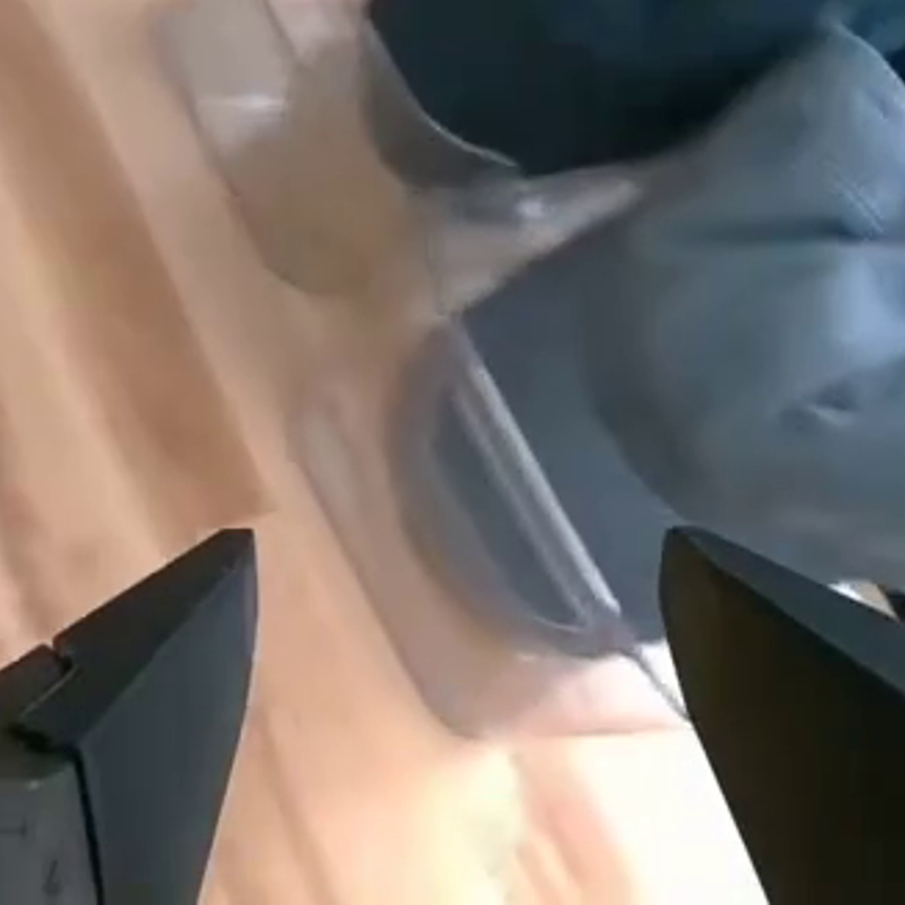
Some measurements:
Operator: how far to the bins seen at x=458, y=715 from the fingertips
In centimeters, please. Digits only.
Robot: 22.2
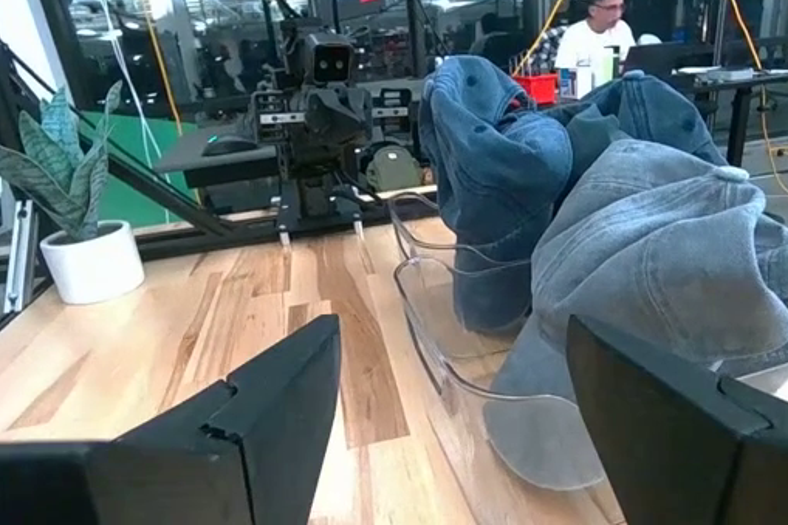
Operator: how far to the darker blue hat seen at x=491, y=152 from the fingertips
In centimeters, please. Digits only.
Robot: 26.9
